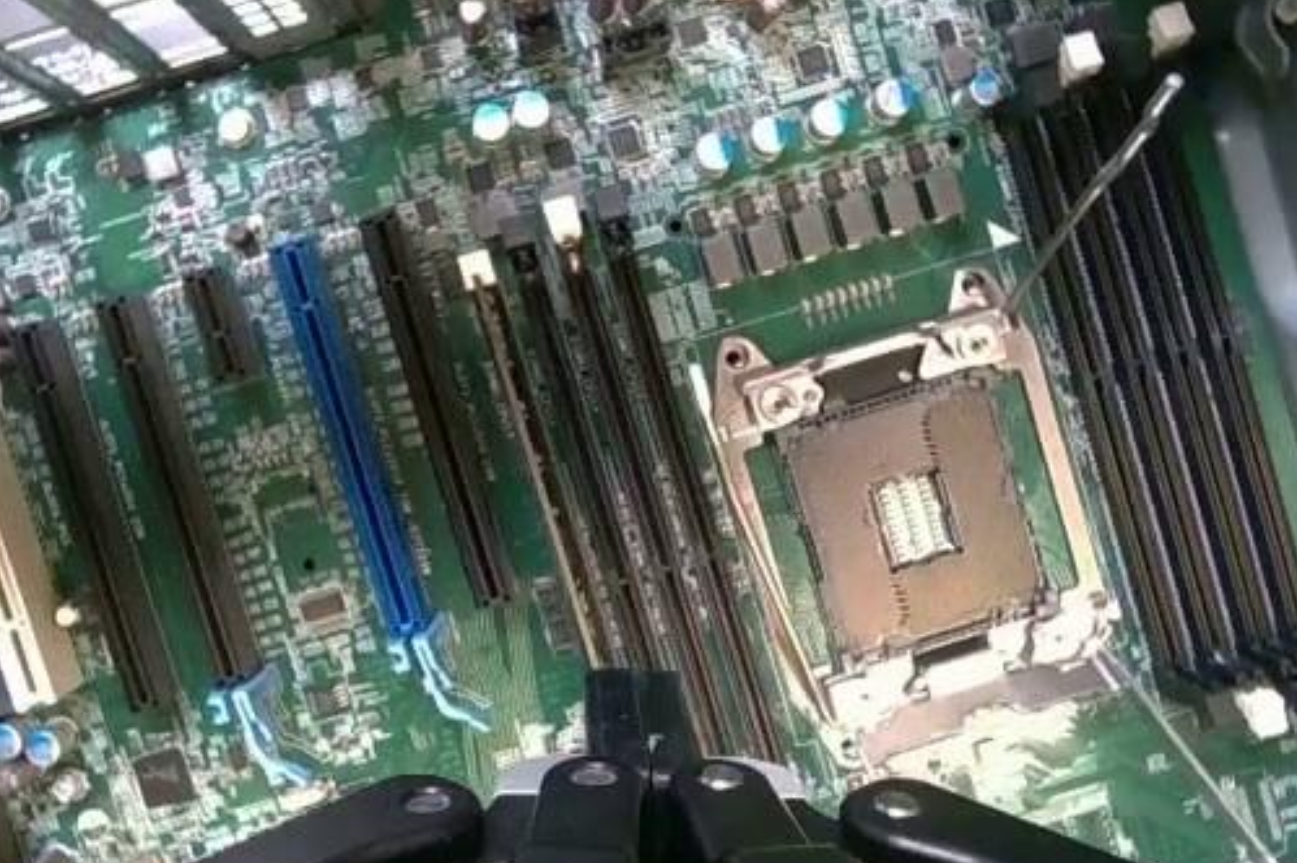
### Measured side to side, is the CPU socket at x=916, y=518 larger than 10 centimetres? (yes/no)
No.

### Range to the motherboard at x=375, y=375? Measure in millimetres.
The depth is 234 millimetres.

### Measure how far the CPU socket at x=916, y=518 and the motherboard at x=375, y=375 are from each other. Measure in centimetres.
Looks like 12.8 centimetres.

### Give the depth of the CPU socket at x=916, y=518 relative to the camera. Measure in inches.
The camera is 9.2 inches from the CPU socket at x=916, y=518.

